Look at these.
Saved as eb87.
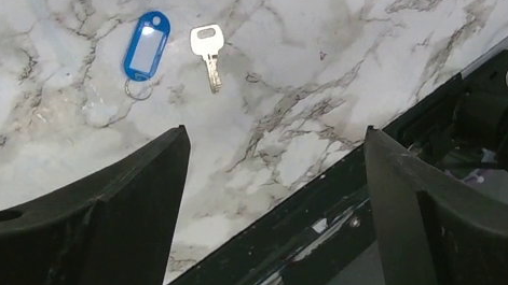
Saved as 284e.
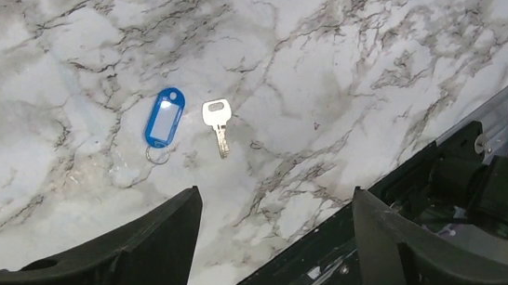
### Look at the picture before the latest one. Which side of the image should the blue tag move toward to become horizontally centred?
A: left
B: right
B

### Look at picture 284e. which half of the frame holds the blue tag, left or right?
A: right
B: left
B

